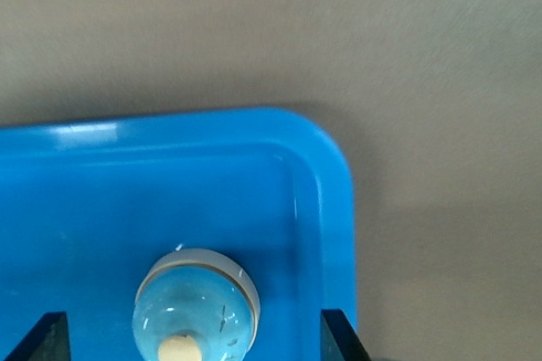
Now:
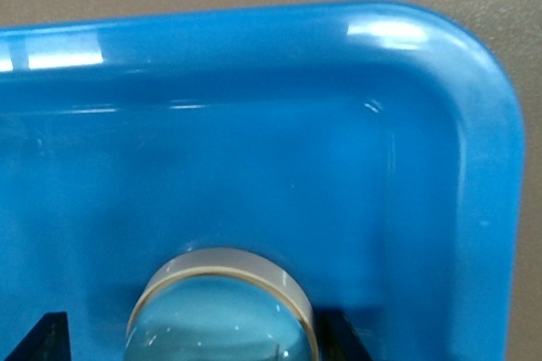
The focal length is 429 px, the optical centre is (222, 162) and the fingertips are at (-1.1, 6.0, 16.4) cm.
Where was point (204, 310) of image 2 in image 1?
[181, 287]
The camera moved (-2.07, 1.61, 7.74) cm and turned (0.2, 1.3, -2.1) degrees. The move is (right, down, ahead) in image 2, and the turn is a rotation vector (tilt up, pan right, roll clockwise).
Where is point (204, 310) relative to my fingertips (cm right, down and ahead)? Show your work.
In image 1: (181, 287)
Lens distortion: small
With the camera's turn undone = (181, 287) rotated by (-0.2, -1.3, 2.1) degrees = (167, 287)
Parallax in x = 167 - 204 = -37 px
Pixels from centre = 167 - 222 = -55 px
Depth = (focal length * move right - pixels from centre * move ahead) / parallax = (429 * (-2.07) - (-55) * 7.74) / (-37) = (-888.03 - (-425.7)) / (-37) = -462.33 / (-37) = 12.5 cm
Right of the camera = (x - centre x) * depth / focal length = (204 - 222) * 12.5 / 429 = -0.5 cm
Down from the camera = (y - centre y) * depth / focal length = (310 - 162) * 12.5 / 429 = 4.3 cm
Offset = (right, down, depth) - fingertips = (-0.5, 4.3, 12.5) - (-1.1, 6.0, 16.4) = (0.6, -1.7, -3.9) cm
If I closed now, would that point be between the fingertips? no
